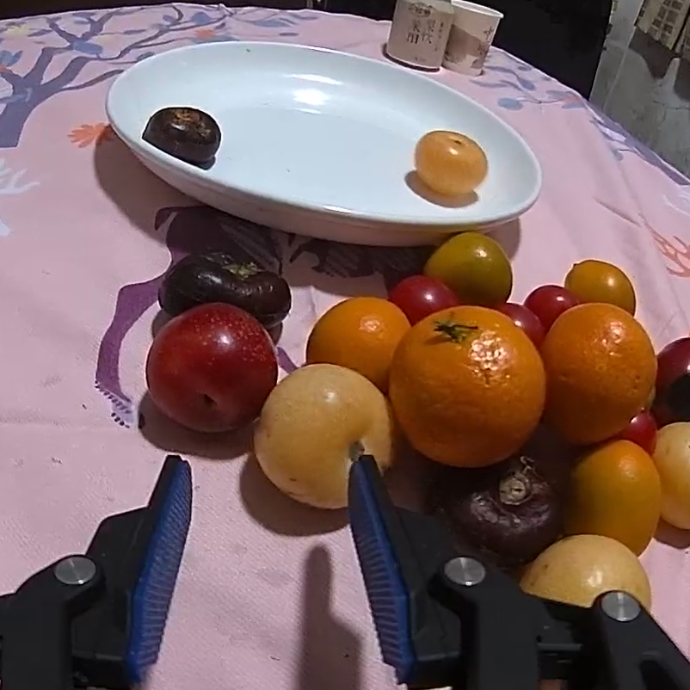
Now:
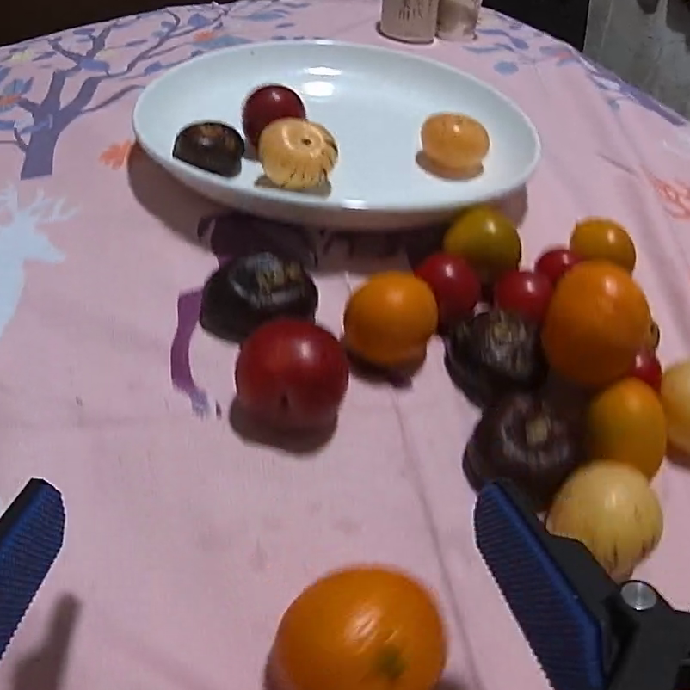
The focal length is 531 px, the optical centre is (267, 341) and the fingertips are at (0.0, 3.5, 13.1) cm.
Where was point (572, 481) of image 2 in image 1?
[552, 552]
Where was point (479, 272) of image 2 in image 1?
[462, 301]
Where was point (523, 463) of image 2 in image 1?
[494, 524]
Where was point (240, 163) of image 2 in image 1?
[213, 154]
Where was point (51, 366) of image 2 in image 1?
out of view
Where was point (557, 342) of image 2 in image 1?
[544, 388]
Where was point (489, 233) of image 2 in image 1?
[479, 259]
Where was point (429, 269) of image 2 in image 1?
[406, 293]
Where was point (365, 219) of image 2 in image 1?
[340, 228]
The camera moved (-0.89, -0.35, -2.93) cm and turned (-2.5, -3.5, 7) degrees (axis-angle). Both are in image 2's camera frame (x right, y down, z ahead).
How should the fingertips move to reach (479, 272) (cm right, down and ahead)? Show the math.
In image 1: (462, 301)
Lens distortion: too large to triangulate
Depth ≈ 22.7 cm
Right of the camera ≈ 9.7 cm
Down from the camera ≈ -3.2 cm
From the fingertips = (right, down, depth) − fingertips = (9.7, -3.2, 22.7) − (0.0, 3.5, 13.1) = (9.7, -6.7, 9.6) cm
Would the fingertips close on that exact spot? no
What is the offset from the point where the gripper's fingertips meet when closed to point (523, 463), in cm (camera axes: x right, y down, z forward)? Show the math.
In image 1: (494, 524)
Lens distortion: too large to triangulate
Depth ≈ 15.8 cm
Right of the camera ≈ 8.5 cm
Down from the camera ≈ 4.0 cm
From the fingertips = (right, down, depth) − fingertips = (8.5, 4.0, 15.8) − (0.0, 3.5, 13.1) = (8.5, 0.5, 2.7) cm
Would the fingertips close on that exact spot? no
